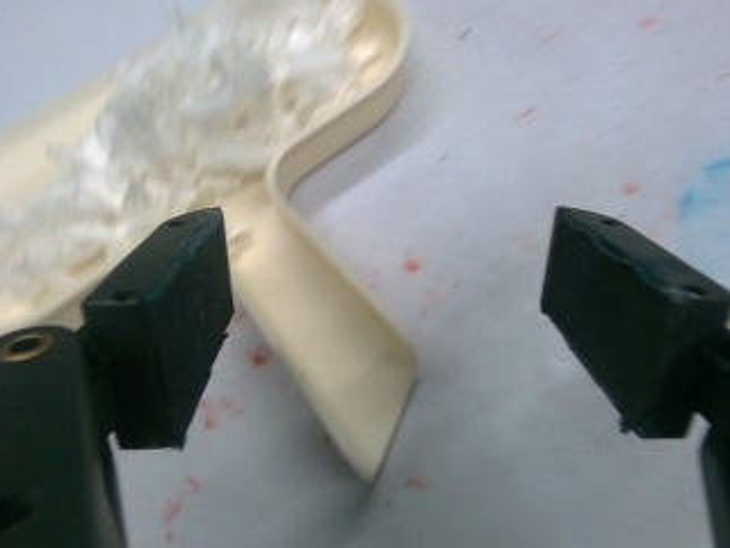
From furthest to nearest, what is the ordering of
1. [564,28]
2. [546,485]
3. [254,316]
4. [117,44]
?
[117,44] > [564,28] > [254,316] > [546,485]

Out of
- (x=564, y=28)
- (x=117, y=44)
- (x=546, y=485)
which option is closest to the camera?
(x=546, y=485)

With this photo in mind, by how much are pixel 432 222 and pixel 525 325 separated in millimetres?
41

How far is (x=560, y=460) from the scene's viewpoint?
0.12 metres

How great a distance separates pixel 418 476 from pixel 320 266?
6.5 centimetres

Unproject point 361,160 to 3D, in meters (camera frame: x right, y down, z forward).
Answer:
(-0.001, -0.037, 0.165)

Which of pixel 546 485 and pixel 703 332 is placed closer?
pixel 703 332

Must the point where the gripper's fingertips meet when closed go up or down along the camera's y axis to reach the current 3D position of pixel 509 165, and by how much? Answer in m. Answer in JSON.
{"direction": "up", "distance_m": 0.030}

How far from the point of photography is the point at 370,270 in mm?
147

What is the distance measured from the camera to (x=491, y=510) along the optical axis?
11.7cm

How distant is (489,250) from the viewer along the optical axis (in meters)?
0.14

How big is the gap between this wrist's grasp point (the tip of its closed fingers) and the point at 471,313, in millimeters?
42

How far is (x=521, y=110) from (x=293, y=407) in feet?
0.39

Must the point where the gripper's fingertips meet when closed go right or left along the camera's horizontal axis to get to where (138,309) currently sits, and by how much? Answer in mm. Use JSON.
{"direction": "left", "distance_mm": 37}

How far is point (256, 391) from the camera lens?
0.445 ft

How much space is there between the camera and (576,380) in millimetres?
127

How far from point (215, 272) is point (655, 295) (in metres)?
0.08

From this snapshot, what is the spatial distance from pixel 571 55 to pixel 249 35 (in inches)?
4.35

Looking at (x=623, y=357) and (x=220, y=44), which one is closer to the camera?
(x=623, y=357)

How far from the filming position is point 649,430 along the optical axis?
0.07 metres

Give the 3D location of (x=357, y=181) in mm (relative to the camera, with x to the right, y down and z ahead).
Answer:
(-3, -30, 161)

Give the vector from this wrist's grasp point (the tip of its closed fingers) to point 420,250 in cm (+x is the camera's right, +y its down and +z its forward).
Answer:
(1.2, -0.3, 4.0)

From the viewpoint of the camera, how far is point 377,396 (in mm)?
131

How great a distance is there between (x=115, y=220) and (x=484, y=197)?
0.11m

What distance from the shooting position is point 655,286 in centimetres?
7.2

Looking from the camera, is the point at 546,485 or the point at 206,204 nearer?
the point at 546,485

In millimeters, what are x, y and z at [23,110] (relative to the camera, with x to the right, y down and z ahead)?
(-138, -66, 198)
